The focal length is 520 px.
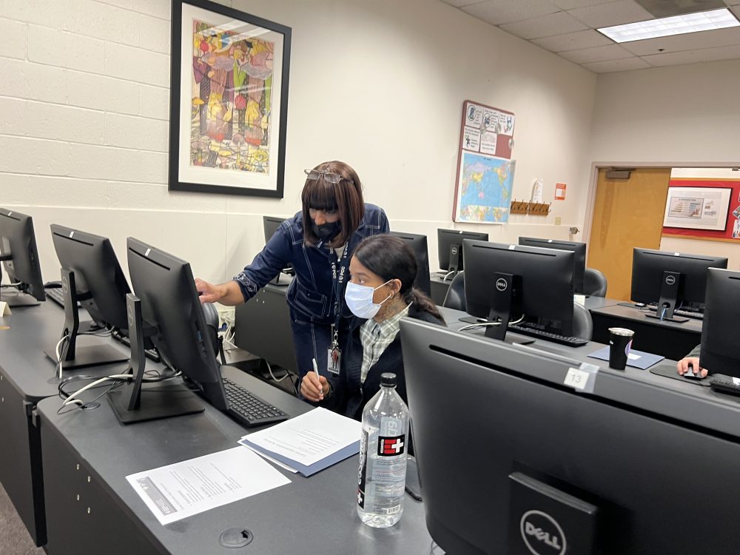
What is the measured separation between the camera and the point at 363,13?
151 inches

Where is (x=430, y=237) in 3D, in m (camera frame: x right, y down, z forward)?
(0.54, -0.36, 4.71)

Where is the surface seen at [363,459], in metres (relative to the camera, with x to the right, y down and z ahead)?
(-0.01, 0.33, 0.95)

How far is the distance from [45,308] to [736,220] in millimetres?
6884

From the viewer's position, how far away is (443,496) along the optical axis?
0.73 meters

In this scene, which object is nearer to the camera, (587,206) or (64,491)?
(64,491)

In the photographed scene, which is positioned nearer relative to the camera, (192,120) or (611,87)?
(192,120)

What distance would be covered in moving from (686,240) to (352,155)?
490cm

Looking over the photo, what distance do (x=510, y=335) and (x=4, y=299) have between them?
8.05 feet

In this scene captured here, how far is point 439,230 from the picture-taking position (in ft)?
13.5

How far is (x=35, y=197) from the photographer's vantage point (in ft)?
8.59

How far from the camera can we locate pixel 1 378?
1.66m

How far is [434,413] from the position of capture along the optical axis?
72 cm

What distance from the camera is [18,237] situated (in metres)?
2.13

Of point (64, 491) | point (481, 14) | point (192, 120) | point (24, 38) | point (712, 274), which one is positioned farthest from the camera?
point (481, 14)

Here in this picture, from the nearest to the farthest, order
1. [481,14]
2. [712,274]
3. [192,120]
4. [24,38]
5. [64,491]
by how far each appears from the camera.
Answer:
[64,491] → [712,274] → [24,38] → [192,120] → [481,14]

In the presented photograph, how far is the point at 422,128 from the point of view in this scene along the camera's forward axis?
450 cm

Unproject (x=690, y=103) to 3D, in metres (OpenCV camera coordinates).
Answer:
(3.51, -1.90, 5.71)

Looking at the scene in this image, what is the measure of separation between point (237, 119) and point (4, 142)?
1.23 metres

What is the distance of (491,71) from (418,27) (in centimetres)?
109

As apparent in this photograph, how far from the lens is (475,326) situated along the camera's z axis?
2.30m

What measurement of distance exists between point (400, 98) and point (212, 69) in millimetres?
1681

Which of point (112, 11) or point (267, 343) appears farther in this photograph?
point (267, 343)
